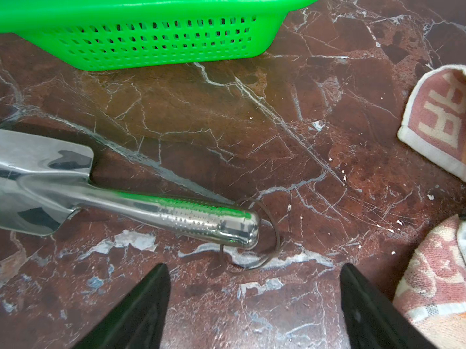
To reach the metal scoop located at x=15, y=178 from the image centre, should the gripper move away from or towards the image's left edge? towards
To push the green basket located at x=107, y=12 off the nearer of the photo's left and right edges, which side of it do I poke, right or left? right
